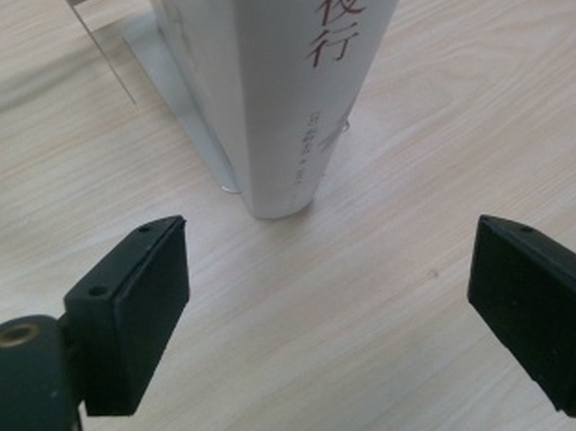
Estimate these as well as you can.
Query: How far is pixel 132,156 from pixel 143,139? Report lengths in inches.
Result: Around 0.5 inches
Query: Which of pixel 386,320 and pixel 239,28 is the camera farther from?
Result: Pixel 386,320
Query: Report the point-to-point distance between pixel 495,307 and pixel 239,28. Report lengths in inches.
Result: Around 3.3 inches
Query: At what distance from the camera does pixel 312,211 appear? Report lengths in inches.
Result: Around 9.1 inches
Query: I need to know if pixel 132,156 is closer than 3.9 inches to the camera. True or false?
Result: False
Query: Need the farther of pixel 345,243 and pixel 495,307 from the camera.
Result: Pixel 345,243
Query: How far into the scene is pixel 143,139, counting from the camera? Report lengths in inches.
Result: Around 9.2 inches
